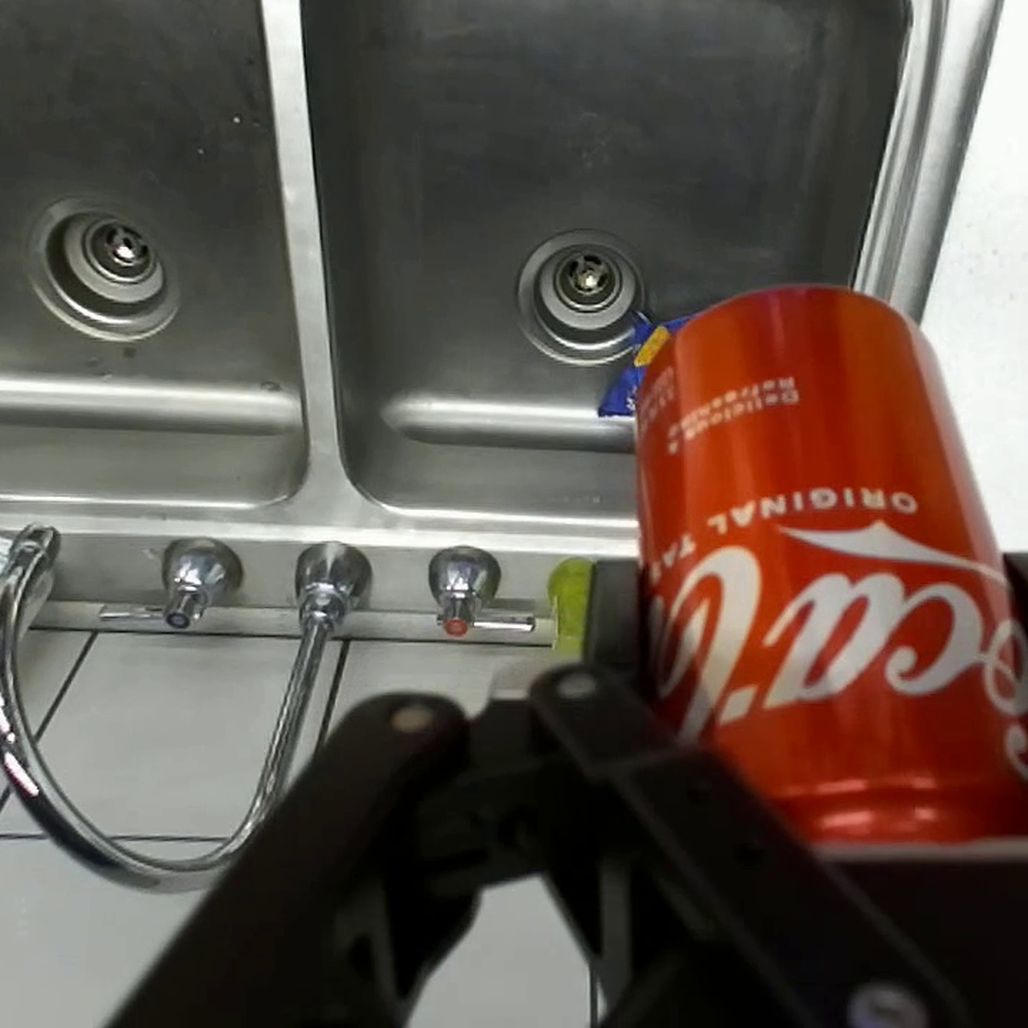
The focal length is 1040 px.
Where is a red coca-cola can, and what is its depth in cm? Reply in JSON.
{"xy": [843, 668], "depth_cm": 13.0}
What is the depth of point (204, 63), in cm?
72.8
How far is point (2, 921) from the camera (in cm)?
64.5
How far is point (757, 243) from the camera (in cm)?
82.3
